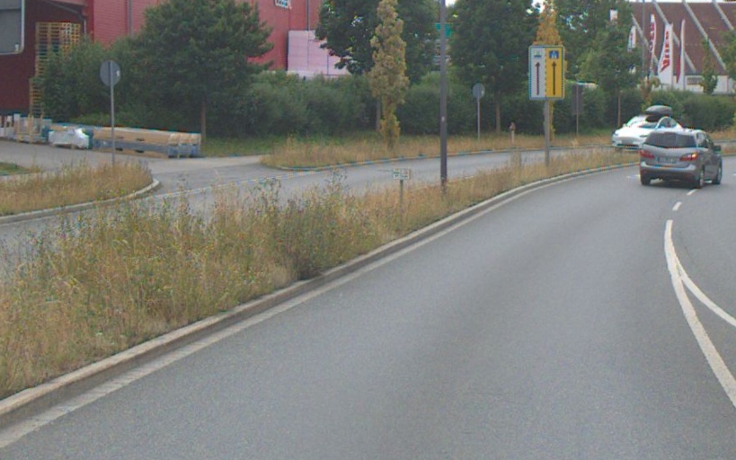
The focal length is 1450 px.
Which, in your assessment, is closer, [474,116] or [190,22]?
[190,22]

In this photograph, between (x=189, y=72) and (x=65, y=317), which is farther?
(x=189, y=72)

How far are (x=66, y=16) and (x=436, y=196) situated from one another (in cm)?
3397

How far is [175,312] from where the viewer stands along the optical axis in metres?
12.6

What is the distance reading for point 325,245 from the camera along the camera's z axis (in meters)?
16.3

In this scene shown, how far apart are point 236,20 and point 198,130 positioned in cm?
458

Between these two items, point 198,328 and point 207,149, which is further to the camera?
point 207,149

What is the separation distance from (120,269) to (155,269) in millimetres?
700

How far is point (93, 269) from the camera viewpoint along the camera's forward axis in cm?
1158

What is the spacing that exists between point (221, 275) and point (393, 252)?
20.4 ft

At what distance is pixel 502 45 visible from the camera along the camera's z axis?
7504 cm

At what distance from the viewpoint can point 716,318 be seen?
14.7 meters

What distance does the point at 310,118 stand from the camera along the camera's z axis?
2484 inches

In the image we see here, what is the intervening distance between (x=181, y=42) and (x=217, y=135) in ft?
15.6

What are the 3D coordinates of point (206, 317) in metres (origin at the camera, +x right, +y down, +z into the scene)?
(-1.41, 0.72, 12.69)

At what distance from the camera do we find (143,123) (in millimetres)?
54472

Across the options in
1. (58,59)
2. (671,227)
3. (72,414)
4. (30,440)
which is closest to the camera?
(30,440)

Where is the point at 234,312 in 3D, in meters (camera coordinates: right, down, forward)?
(-1.19, 0.70, 13.06)

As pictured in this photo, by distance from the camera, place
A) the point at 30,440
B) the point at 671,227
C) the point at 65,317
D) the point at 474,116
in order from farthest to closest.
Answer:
the point at 474,116 > the point at 671,227 > the point at 65,317 > the point at 30,440

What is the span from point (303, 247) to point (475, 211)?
1242 centimetres

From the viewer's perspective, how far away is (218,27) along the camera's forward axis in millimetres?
53777

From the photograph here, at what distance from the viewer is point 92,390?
9.40 m

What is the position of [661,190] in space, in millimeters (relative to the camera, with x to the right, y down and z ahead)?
(8006, -1021, 39407)
